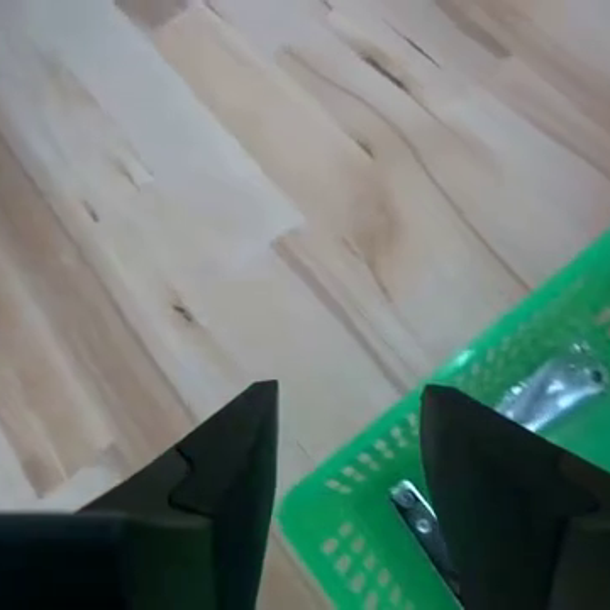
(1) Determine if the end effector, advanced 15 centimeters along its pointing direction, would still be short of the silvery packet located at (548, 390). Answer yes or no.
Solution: no
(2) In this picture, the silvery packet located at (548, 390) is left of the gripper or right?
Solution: I'm going with right.
